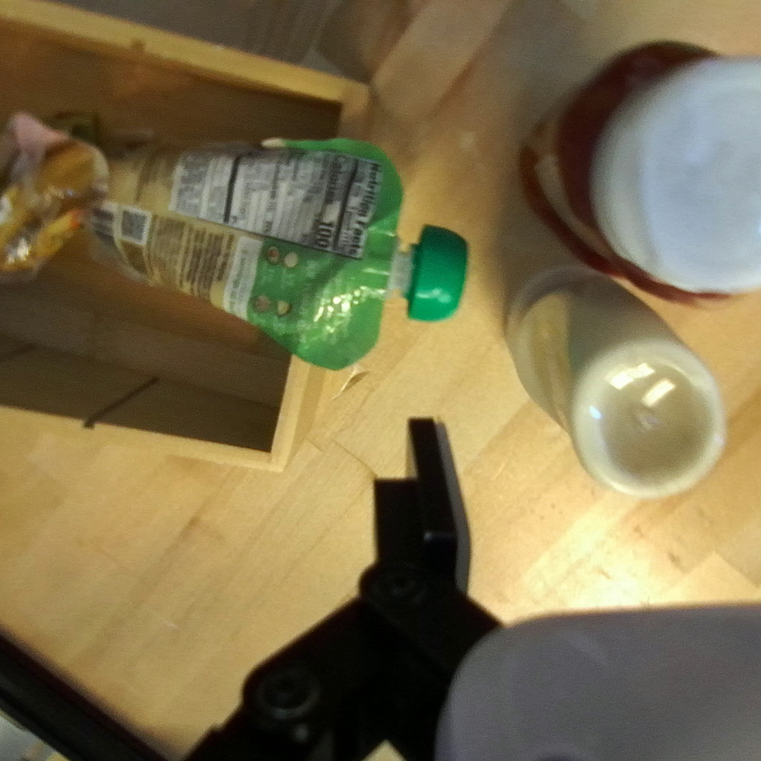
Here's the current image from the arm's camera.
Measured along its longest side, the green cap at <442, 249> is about 31 millimeters.
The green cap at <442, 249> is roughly 17 millimeters across.
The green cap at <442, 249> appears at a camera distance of 242 millimeters.
